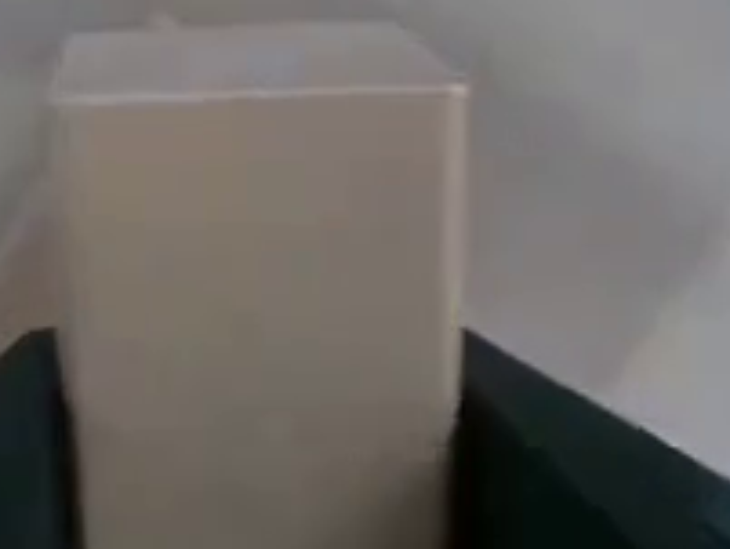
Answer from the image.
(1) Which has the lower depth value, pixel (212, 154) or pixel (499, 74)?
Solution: Pixel (212, 154)
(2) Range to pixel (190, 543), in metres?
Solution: 0.093 m
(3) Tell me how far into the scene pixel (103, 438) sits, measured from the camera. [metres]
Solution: 0.088 m
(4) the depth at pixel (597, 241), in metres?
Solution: 0.165 m
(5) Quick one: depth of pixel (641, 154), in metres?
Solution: 0.163 m
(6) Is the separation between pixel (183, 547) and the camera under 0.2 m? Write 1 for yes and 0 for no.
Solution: 1
